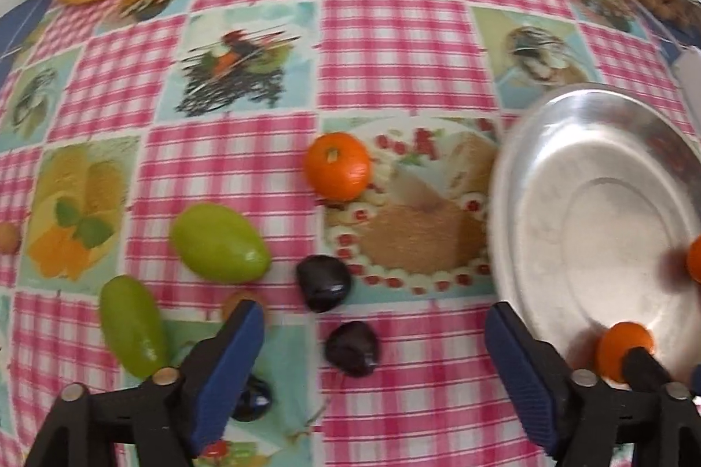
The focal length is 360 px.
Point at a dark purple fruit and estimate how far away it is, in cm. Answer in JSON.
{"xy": [353, 348], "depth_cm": 15.3}
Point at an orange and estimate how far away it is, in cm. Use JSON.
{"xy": [626, 335], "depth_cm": 15.2}
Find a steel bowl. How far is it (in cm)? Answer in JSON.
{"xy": [601, 194], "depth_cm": 20.9}
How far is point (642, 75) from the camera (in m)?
0.259
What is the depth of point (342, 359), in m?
0.153
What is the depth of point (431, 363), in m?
0.169
